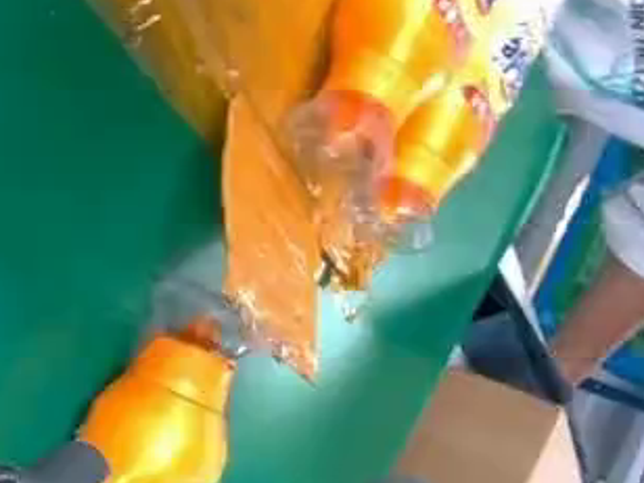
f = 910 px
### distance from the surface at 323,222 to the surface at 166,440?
0.20 m.

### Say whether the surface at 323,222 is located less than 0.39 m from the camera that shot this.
No.

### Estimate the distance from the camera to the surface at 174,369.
0.44 m.

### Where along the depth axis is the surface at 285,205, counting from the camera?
0.53 m.

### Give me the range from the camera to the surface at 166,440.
0.43 m.

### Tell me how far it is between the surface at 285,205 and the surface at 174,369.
0.13 m.

